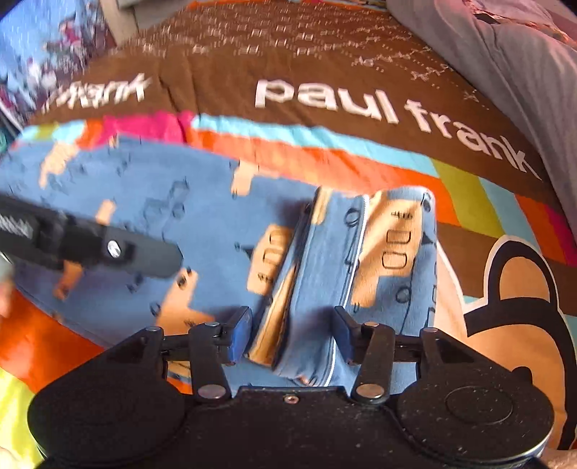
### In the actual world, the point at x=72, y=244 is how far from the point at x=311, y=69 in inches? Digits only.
14.9

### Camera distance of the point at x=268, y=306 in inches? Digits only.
6.3

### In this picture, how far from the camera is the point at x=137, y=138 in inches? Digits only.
9.1

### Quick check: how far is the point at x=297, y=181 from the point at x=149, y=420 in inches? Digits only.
7.6

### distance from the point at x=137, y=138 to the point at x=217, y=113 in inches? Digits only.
3.7

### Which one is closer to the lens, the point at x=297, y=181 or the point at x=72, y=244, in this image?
point at x=72, y=244

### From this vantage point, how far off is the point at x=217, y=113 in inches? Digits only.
10.4

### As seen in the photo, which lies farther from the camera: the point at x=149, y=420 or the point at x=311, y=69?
point at x=311, y=69

